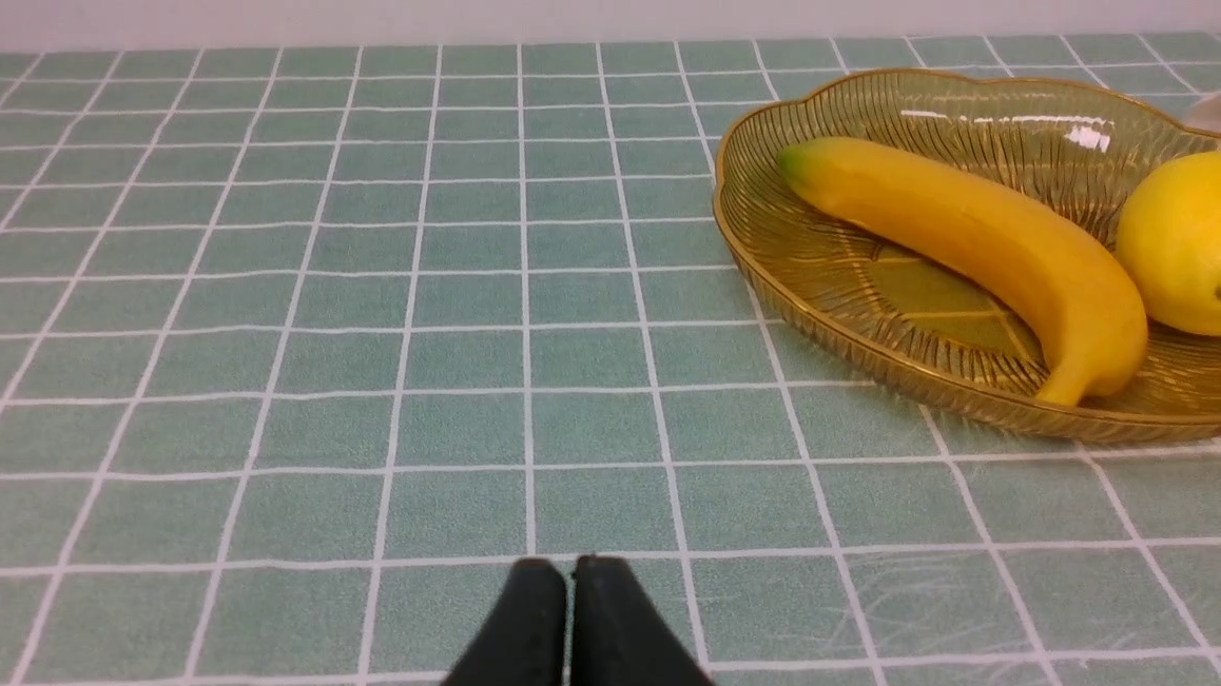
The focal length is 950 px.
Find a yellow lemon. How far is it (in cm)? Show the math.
Pixel: (1171, 209)
Opposite edges: (1168, 161), (1168, 325)
Apparent size = 325 - 161 = 164 px
True size ≈ 6.5 cm
Depth = focal length · true size / apparent size = 950 · 6.5 / 164 = 37.7 cm
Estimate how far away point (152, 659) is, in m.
0.256
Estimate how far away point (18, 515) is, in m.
0.293
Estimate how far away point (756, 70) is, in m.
0.551
